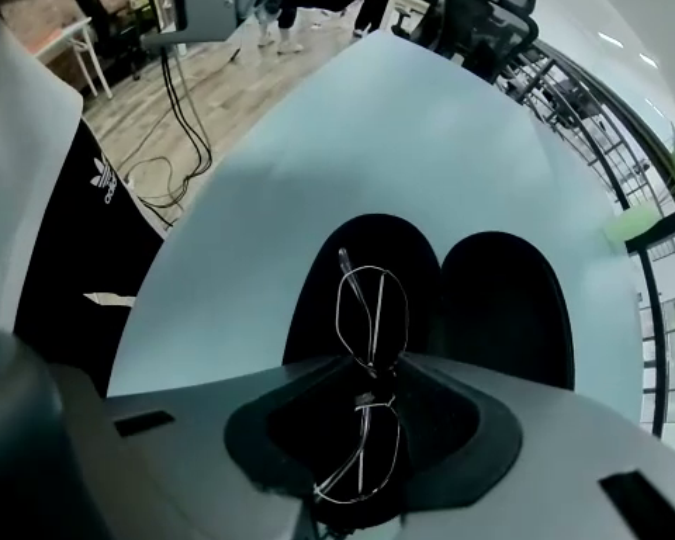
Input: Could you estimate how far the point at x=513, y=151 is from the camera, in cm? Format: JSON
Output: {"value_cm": 23.6}
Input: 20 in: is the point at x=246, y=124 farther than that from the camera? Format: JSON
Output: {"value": true}
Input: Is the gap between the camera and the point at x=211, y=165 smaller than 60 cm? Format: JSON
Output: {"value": false}
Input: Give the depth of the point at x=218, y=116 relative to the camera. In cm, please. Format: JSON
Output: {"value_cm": 111.6}
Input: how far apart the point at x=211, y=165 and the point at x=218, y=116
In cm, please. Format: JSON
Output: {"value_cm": 43.0}
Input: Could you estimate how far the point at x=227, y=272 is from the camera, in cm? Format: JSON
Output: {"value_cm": 15.1}
